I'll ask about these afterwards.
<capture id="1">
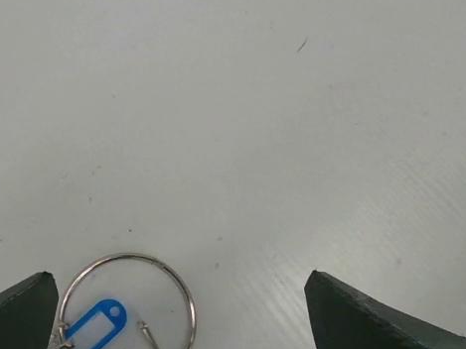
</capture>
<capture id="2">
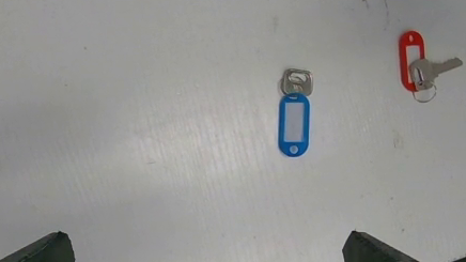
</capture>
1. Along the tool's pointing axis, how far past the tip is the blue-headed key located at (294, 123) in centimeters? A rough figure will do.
About 19 centimetres, forward only.
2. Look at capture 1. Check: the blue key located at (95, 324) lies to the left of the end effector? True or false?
True.
